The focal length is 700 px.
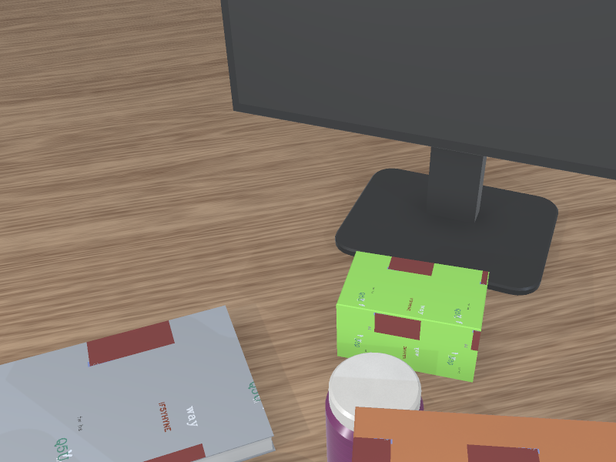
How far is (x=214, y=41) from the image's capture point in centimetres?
122.6

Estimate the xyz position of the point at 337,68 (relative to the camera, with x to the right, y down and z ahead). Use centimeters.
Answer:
(3.0, -16.7, 71.7)

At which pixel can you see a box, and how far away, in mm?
(413, 313), 589 mm

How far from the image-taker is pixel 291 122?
3.244ft

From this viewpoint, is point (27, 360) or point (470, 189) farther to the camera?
point (470, 189)

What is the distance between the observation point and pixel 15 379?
60.8 cm

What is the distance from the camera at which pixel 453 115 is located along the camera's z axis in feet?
2.282

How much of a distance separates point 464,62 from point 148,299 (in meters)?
0.388

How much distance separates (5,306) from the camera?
0.712 m

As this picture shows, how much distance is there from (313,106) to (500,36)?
0.213 metres

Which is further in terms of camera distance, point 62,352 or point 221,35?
point 221,35

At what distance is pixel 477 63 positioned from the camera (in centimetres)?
65.5

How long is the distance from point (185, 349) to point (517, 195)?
42.4 centimetres

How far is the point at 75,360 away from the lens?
24.54 inches

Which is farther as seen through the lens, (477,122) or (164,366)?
(477,122)

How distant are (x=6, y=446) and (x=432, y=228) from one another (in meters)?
0.466

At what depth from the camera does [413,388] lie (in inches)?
17.79

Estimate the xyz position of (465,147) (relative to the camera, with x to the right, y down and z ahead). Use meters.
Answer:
(0.160, -0.085, 0.712)

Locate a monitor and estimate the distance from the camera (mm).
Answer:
(446, 102), 691 mm
